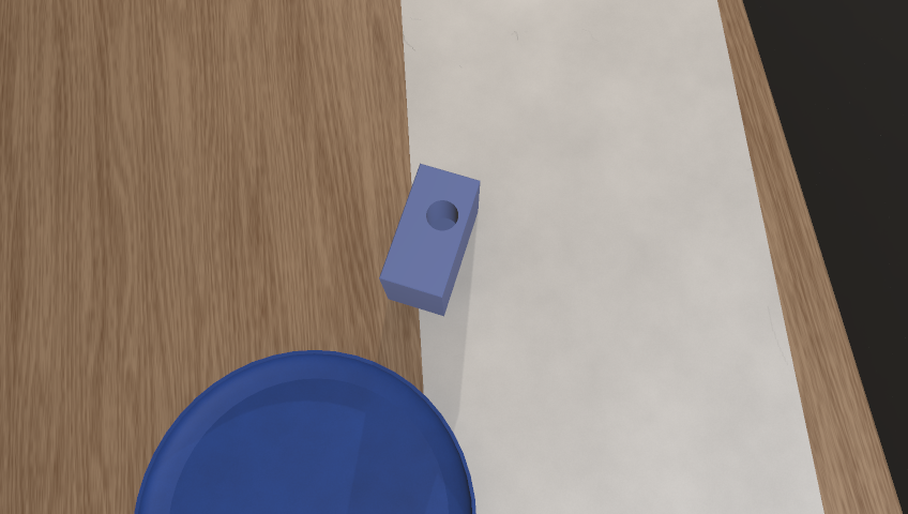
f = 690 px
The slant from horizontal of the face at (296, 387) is 0°.
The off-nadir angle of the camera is 16°.
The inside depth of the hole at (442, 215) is 31 millimetres.
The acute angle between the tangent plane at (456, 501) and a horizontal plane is 22°.
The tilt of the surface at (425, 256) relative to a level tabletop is 0°.
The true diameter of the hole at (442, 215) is 19 millimetres.
